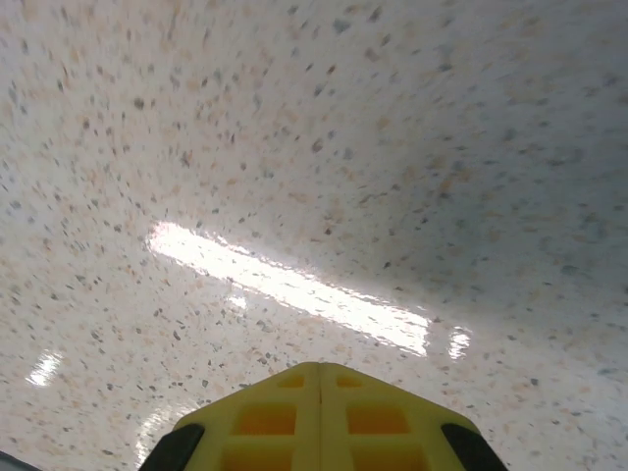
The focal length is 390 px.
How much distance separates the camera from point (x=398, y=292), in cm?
approx. 12.7 centimetres
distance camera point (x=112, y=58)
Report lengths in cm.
approx. 12.6 centimetres
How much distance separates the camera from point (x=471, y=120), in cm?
approx. 10.9 centimetres
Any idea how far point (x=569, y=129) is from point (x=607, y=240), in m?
approx. 0.035 metres
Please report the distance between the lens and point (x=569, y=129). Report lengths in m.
approx. 0.105 metres
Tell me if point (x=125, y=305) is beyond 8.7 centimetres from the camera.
yes
